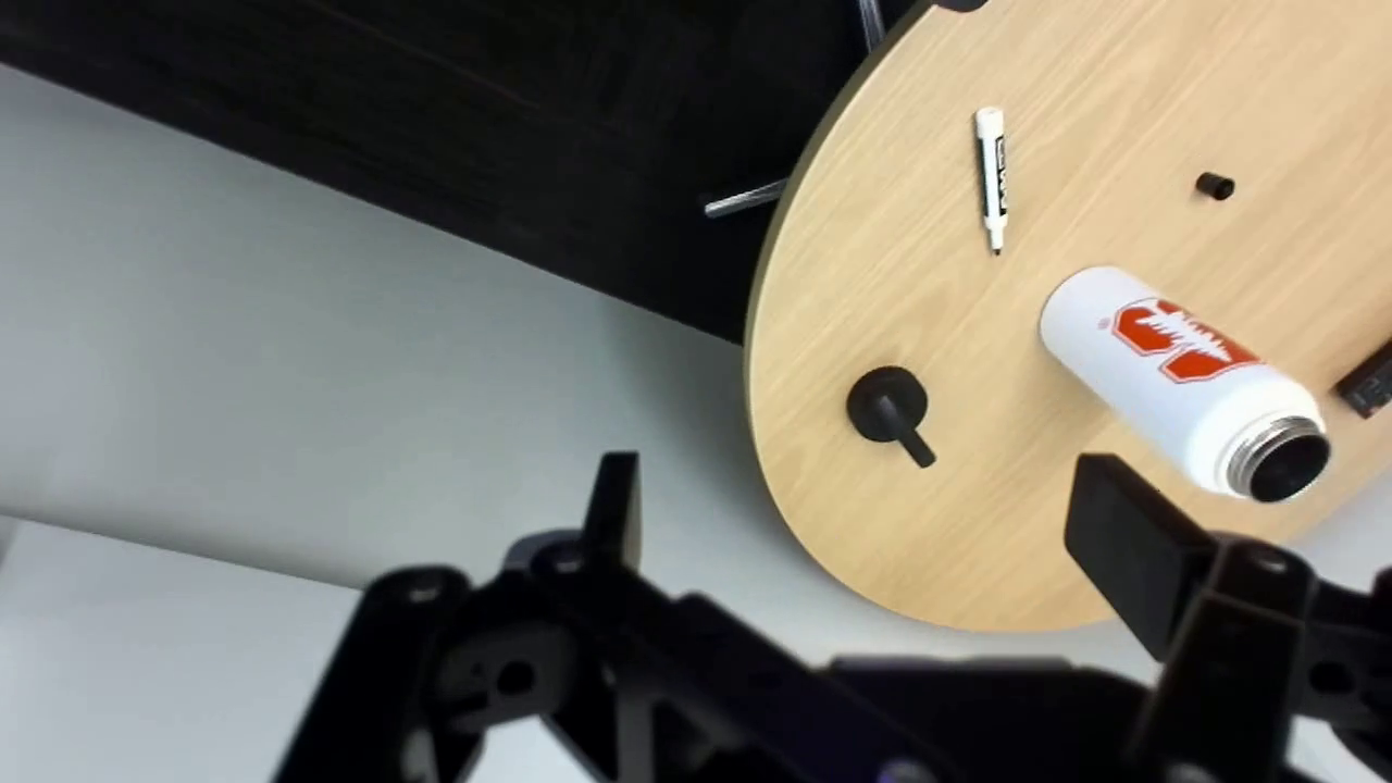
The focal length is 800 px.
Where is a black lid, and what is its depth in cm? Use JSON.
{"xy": [886, 405], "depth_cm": 66.0}
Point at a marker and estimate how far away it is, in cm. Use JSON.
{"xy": [992, 179], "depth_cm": 60.6}
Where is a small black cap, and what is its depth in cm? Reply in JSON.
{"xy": [1214, 185], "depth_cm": 63.7}
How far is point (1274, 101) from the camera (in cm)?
62.2
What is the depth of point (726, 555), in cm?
84.1
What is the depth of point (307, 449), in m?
0.68
